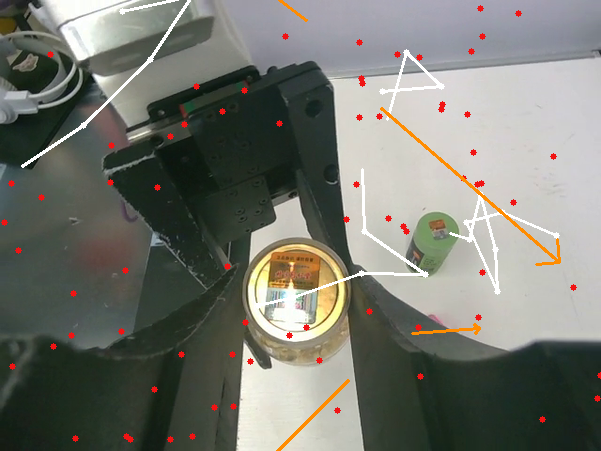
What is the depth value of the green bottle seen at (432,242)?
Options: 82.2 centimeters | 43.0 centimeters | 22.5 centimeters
43.0 centimeters
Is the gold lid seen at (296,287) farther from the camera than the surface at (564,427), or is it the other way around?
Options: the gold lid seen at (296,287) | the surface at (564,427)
the gold lid seen at (296,287)
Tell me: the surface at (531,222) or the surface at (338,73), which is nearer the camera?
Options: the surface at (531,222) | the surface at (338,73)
the surface at (531,222)
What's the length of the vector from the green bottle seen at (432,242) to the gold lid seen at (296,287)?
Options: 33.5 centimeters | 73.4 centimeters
33.5 centimeters
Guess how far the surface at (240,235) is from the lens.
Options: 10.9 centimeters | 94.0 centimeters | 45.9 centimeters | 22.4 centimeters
22.4 centimeters
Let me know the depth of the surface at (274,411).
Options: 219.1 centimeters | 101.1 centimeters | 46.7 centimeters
46.7 centimeters
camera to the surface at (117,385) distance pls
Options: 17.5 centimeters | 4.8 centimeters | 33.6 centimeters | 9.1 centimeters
4.8 centimeters
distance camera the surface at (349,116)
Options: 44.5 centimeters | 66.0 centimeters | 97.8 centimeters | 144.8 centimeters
66.0 centimeters
